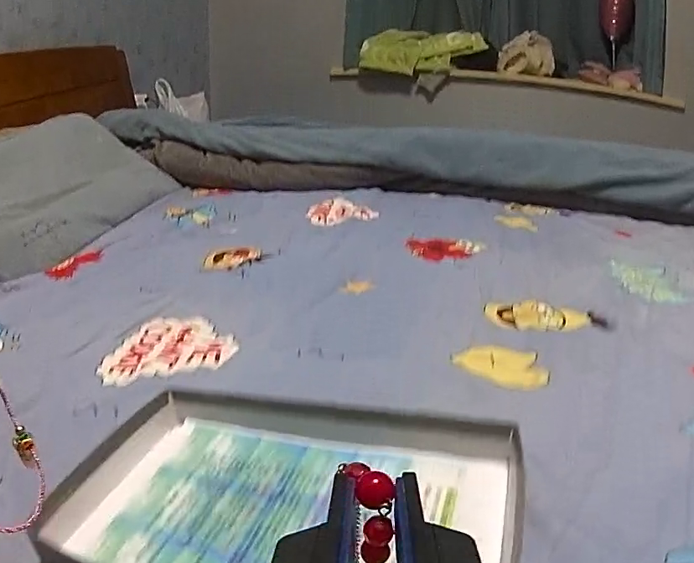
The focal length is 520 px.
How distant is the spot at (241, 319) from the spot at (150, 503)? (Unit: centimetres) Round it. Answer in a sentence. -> The segment joining the spot at (150, 503) and the spot at (241, 319) has a length of 32 cm.
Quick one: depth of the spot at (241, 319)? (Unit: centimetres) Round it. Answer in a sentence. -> Along the camera's viewing axis, the spot at (241, 319) is 63 cm out.
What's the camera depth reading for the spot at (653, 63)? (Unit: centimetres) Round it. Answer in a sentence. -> The camera's distance to the spot at (653, 63) comes out to 189 cm.
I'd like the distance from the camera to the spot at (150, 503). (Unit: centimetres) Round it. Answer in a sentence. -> In this image, the depth of the spot at (150, 503) is roughly 33 cm.
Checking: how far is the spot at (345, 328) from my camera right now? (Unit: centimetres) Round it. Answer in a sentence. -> The z-distance from the camera to the spot at (345, 328) is 59 cm.
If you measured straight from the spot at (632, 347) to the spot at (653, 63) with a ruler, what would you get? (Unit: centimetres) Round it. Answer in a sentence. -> The spot at (632, 347) and the spot at (653, 63) sit about 205 cm from each other.
